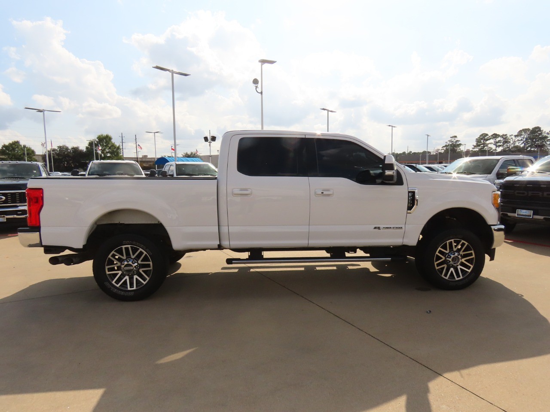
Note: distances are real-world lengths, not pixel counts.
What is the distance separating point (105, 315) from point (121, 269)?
1.93 feet

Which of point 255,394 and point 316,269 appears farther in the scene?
point 316,269

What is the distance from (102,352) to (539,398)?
3.51m

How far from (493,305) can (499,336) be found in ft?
2.96

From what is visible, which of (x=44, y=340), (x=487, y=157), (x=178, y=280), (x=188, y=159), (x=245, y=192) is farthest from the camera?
(x=188, y=159)

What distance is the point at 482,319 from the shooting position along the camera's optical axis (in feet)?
13.3

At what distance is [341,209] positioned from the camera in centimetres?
468

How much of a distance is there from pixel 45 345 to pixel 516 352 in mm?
4313

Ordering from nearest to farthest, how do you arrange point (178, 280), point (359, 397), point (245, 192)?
point (359, 397) < point (245, 192) < point (178, 280)

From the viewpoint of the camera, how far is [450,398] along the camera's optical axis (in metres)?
2.69

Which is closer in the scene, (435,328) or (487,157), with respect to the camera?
(435,328)

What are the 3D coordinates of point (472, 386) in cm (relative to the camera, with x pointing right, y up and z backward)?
(149, -136, -282)

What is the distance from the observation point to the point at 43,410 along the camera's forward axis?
2594 millimetres

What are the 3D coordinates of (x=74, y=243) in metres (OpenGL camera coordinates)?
(-2.37, -0.44, -4.41)

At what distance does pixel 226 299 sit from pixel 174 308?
646 mm

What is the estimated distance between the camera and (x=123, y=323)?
4000 mm

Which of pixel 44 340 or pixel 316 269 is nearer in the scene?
pixel 44 340

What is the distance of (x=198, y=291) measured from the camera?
199 inches

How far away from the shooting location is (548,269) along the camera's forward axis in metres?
5.86

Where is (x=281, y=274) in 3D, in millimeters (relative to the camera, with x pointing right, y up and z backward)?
(103, -1065, -5770)

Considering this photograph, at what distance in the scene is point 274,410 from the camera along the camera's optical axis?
2.56 m

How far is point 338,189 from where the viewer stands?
464 centimetres

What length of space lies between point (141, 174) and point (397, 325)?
11.0 meters
